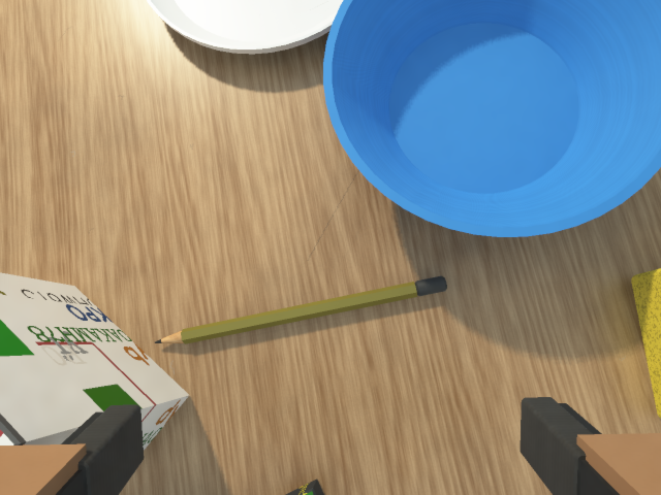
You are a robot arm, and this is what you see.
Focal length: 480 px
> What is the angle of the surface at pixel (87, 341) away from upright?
0 degrees.
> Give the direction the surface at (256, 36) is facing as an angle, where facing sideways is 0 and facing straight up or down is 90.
89 degrees.
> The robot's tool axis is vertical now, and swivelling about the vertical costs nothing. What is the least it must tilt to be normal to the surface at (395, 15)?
55 degrees.
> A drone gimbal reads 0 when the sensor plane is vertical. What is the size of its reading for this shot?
77 degrees.
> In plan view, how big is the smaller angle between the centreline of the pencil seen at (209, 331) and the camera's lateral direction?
11 degrees.
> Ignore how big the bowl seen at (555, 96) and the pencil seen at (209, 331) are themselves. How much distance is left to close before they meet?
3.1cm.
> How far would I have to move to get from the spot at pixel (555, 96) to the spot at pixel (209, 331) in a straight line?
19.3cm.
